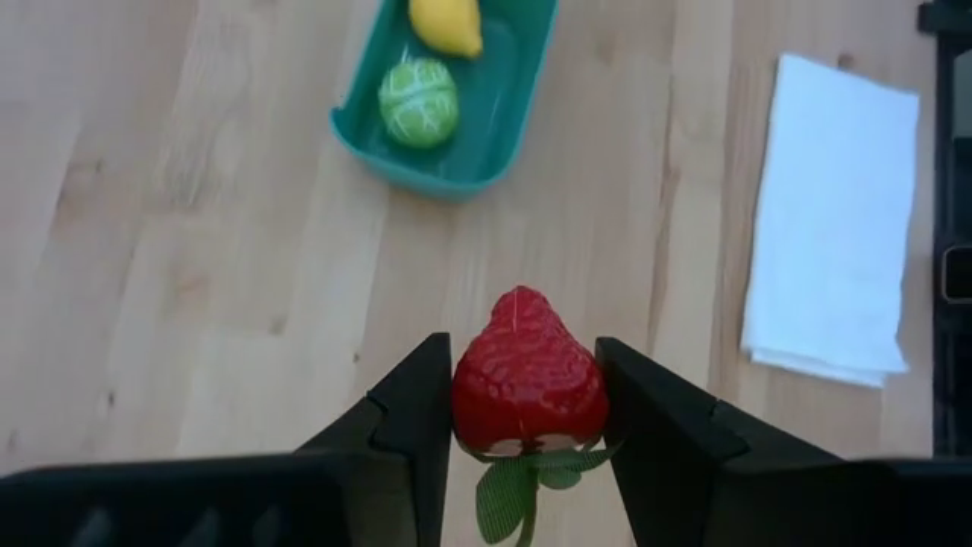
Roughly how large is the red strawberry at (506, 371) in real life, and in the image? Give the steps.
Actual span ≈ 2.6 cm
Endpoints: (455, 377), (594, 361)
Apparent span = √((594 − 455)² + (377 − 361)²) = 140 px
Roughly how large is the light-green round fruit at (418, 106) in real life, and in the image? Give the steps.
Actual span ≈ 4.9 cm
Endpoints: (410, 62), (427, 147)
Apparent span = √((427 − 410)² + (147 − 62)²) = 87 px
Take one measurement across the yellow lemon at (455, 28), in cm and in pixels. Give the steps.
Actual span ≈ 4.1 cm
Endpoints: (413, 28), (479, 28)
Apparent span = 479 − 413 = 66 px
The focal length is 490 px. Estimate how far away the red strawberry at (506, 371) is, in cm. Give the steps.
Distance = focal length × actual span ÷ apparent span = 490 × 2.6 ÷ 140 = 9.1 cm
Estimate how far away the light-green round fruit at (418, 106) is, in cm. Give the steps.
Distance = focal length × actual span ÷ apparent span = 490 × 4.9 ÷ 87 = 27.6 cm
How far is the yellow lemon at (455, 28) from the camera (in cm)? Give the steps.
Distance = focal length × actual span ÷ apparent span = 490 × 4.1 ÷ 66 = 30.4 cm
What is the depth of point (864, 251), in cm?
36.3
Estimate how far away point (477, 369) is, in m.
0.09
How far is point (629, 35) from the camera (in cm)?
36.4
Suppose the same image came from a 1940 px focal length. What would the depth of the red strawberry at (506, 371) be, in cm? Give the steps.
Distance = focal length × actual span ÷ apparent span = 1940 × 2.6 ÷ 140 = 36.0 cm
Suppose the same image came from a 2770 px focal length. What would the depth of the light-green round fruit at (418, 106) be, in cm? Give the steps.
Distance = focal length × actual span ÷ apparent span = 2770 × 4.9 ÷ 87 = 156.0 cm
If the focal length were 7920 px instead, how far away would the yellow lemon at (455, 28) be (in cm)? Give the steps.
Distance = focal length × actual span ÷ apparent span = 7920 × 4.1 ÷ 66 = 492.0 cm
